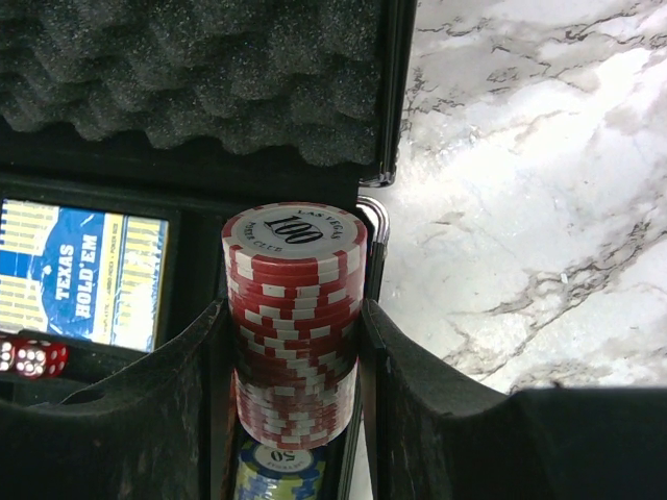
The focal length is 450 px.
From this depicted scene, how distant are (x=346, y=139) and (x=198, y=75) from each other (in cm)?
5.6

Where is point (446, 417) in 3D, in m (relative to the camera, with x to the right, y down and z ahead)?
(0.011, 0.016, 0.043)

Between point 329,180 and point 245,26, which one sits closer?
point 245,26

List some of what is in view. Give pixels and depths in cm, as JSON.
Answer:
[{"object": "blue-yellow chip", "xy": [283, 471], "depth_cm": 19.0}, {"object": "blue card box", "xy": [80, 271], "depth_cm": 21.8}]

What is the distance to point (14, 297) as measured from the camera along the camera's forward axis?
222 millimetres

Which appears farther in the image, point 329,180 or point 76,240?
point 76,240

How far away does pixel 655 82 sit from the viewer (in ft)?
0.695

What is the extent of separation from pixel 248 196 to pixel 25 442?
162mm

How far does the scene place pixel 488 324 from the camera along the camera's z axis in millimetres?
223

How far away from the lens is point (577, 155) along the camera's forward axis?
8.52 inches

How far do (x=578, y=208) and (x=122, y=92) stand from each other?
20.4 centimetres

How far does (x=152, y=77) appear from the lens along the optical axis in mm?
148

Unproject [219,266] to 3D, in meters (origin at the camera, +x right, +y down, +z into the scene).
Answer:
(-0.057, 0.008, 0.224)

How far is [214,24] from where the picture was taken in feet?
0.378

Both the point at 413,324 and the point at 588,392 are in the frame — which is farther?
the point at 413,324

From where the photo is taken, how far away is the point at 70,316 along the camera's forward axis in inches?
8.62

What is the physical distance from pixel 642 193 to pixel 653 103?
41 millimetres

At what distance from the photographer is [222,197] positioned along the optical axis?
0.639ft
